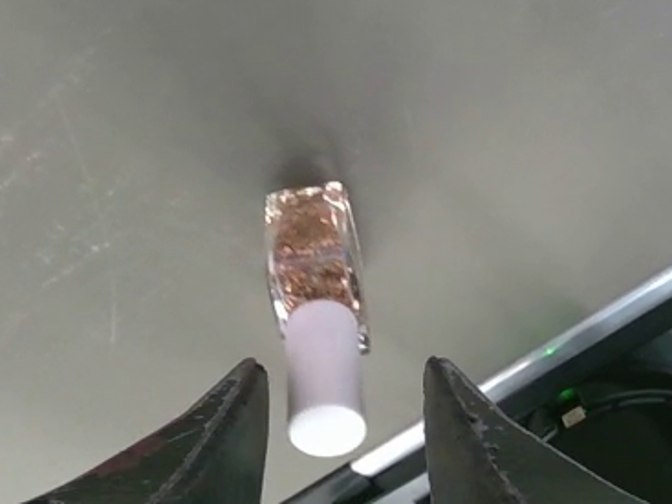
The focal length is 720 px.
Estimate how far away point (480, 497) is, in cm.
8.4
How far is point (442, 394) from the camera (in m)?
0.122
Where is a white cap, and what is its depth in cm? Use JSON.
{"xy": [325, 422], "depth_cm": 13.6}
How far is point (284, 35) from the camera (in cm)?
15.8
